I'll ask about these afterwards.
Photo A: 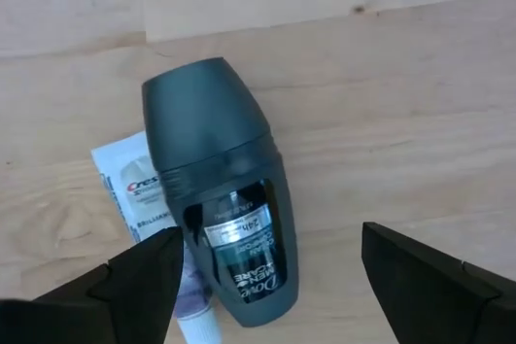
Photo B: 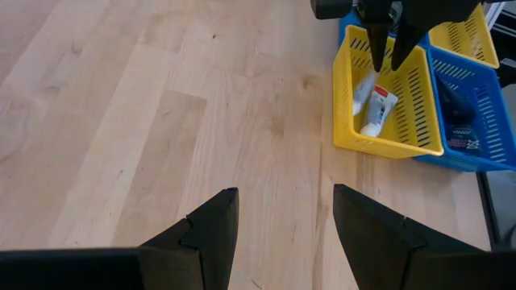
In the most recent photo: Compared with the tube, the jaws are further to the left in the image.
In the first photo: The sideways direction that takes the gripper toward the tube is left.
